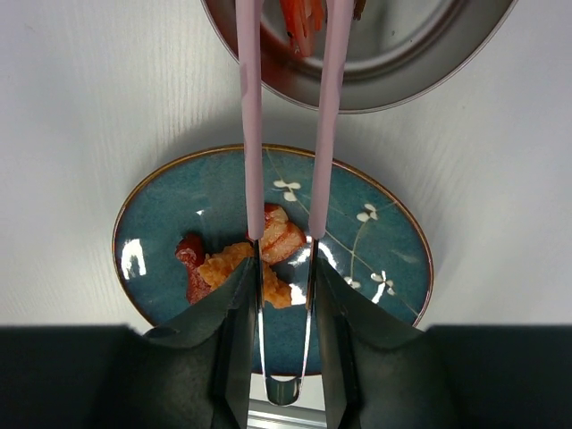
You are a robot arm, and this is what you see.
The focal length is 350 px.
If the teal plate at (375, 268) stays put, does the shiny steel lunch box at (402, 71) need a nudge closer to the camera or farther from the camera to meet it?
farther

Is the teal plate at (375, 268) left or right of the fingertips from this viewpoint?
right

With the teal plate at (375, 268) as the fixed target, is the shiny steel lunch box at (402, 71) moved down or up in the image?
down

Is a rightward move of the shiny steel lunch box at (402, 71) required to bring it in line with the stationary gripper?
no

